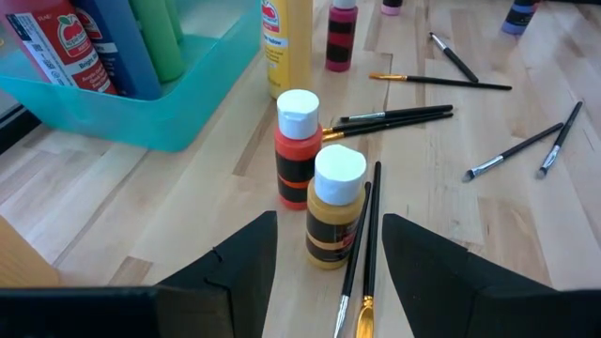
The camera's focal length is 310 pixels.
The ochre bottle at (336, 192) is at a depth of 16 cm.
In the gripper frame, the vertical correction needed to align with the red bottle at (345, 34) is 9 cm up.
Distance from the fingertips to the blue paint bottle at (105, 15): 30 cm.
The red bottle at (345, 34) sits 32 cm from the gripper's fingertips.
